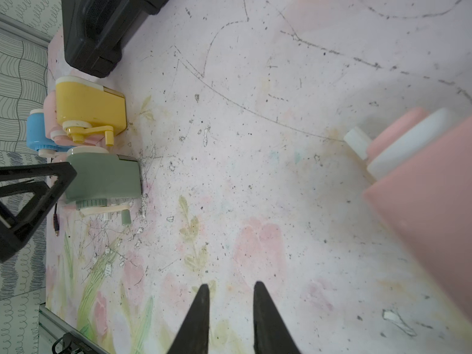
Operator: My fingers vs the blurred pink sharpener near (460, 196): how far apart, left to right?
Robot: Just about 0.08 m to the right.
